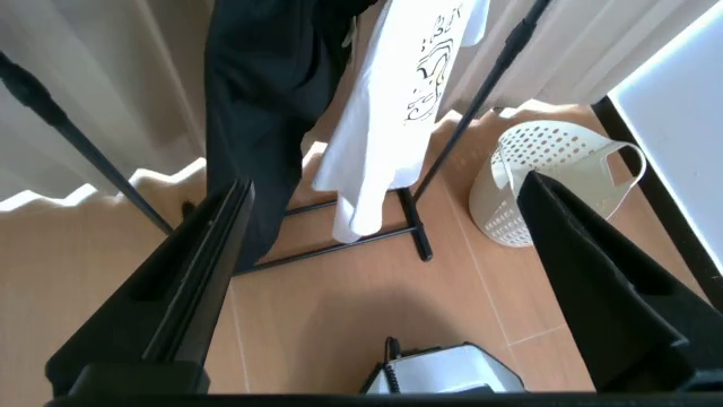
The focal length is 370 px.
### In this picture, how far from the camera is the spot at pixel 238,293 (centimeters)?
116.7

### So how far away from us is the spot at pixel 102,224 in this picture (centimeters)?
114.2

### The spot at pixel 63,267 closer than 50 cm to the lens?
no

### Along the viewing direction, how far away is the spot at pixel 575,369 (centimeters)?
121.0

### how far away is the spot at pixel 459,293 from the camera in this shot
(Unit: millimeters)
1255

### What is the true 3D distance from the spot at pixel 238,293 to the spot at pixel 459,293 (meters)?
0.734

